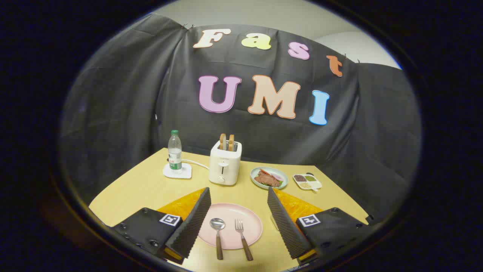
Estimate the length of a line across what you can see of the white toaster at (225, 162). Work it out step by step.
Real span ≈ 11.9 cm
Edges: (210, 160), (239, 164)
Apparent span = √((239 - 210)² + (164 - 160)²) = 29 px
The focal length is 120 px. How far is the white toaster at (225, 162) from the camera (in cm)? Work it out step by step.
Distance = focal length · real span / apparent span = 120 · 11.9 / 29 = 49.2 cm
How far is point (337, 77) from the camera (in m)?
0.736
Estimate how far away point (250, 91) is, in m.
0.804
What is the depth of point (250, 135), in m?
0.884
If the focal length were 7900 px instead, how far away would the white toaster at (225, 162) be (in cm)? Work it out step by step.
Distance = focal length · real span / apparent span = 7900 · 11.9 / 29 = 3241.7 cm
